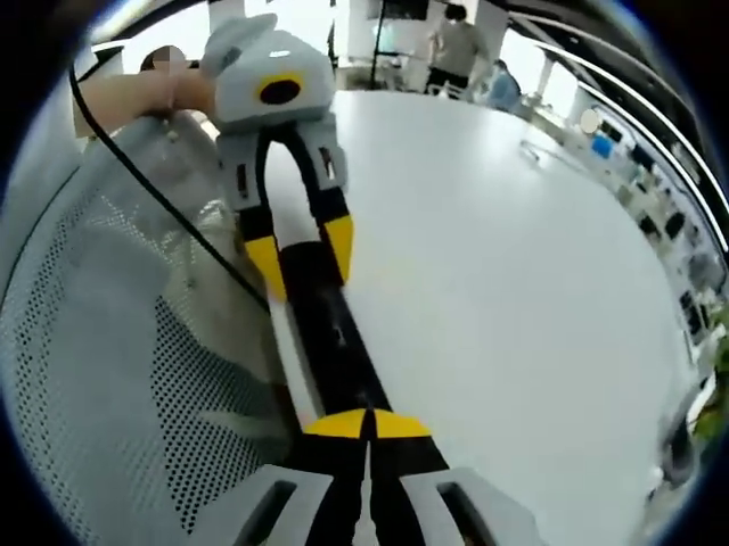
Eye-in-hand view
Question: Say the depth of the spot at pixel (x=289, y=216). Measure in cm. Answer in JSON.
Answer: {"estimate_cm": 22.1}

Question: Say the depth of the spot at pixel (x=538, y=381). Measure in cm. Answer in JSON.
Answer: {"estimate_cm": 15.3}

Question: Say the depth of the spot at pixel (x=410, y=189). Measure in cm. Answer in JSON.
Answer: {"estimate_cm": 26.2}

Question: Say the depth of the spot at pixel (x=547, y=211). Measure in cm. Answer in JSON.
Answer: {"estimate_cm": 28.7}

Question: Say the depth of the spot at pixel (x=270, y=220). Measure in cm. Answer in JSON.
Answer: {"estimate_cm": 14.6}

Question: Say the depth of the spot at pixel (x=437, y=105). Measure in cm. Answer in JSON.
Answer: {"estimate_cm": 54.6}

